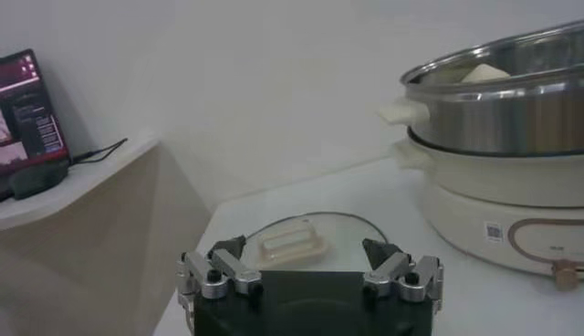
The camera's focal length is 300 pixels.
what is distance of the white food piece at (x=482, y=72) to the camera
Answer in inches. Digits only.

16.7

